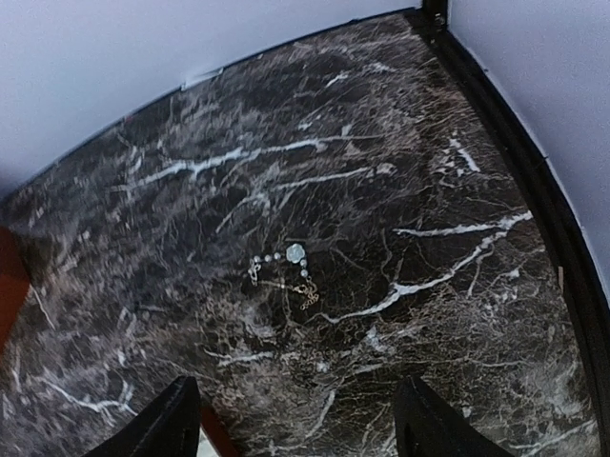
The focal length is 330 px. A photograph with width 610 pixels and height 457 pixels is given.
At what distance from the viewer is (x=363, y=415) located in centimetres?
20.2

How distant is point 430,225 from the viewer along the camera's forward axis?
23.9 centimetres

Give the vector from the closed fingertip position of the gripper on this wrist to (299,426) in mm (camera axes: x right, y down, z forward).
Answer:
(2, 93, 117)

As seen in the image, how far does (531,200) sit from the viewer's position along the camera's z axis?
22.9 centimetres

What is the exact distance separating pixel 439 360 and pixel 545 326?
0.087 metres

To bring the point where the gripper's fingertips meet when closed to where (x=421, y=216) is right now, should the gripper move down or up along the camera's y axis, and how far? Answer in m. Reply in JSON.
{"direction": "up", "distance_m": 0.062}

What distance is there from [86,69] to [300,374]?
453 millimetres

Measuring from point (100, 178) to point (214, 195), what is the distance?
19.7 cm

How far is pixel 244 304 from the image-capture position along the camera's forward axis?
259mm

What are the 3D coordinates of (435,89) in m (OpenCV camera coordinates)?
(0.137, -0.138, 0.282)

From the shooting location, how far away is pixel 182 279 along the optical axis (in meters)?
0.283

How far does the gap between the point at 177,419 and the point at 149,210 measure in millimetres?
295

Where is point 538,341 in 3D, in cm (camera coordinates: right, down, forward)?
(17.6, 8.2, 18.2)

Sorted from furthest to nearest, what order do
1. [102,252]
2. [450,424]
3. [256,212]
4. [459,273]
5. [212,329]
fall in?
[102,252], [256,212], [212,329], [459,273], [450,424]

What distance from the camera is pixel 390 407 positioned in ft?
0.271

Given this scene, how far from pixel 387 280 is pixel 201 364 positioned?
0.165 meters

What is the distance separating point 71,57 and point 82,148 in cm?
14.7

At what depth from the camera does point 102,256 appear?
32.6 centimetres

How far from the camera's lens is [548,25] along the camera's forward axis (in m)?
0.183

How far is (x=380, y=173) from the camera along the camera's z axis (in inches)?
10.50

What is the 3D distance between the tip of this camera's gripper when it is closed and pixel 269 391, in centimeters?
15.3

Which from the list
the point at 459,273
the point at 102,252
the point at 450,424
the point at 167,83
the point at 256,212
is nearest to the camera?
the point at 450,424

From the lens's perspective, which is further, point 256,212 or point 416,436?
point 256,212

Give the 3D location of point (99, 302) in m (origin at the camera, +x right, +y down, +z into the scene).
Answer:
(-0.213, 0.079, 0.304)

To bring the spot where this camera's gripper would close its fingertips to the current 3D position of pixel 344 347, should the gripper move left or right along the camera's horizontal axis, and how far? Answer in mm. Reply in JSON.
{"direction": "right", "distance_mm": 35}

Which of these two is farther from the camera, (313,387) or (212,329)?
(212,329)

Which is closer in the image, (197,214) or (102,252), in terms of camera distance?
(197,214)
